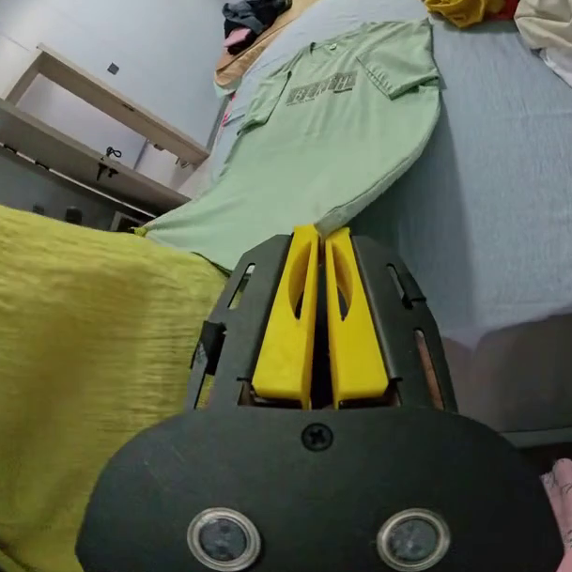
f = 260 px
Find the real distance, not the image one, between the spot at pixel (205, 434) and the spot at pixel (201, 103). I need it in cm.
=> 400.9
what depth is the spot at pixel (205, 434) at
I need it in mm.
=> 54
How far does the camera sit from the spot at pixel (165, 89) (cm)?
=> 255.4
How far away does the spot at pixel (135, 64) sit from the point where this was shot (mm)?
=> 2160
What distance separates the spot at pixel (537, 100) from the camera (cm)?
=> 19.0
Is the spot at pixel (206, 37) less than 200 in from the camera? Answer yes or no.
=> yes
